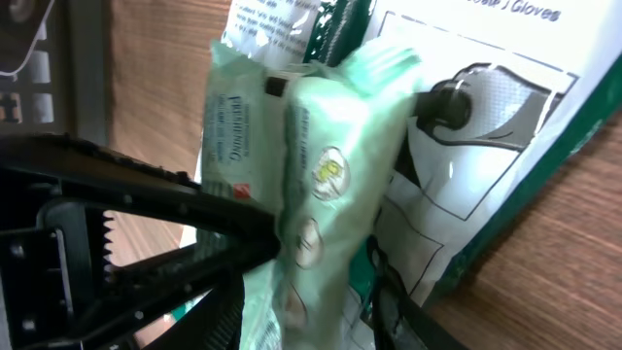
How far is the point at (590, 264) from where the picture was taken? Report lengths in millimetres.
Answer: 73mm from the camera.
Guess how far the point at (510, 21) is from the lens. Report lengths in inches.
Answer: Roughly 3.0in.
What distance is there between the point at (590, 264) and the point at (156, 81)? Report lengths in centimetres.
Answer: Estimated: 25.2cm.
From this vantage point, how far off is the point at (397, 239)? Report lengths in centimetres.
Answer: Roughly 10.4cm.
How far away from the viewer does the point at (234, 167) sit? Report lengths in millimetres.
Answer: 105mm from the camera.
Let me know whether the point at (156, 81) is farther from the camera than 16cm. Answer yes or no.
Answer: yes
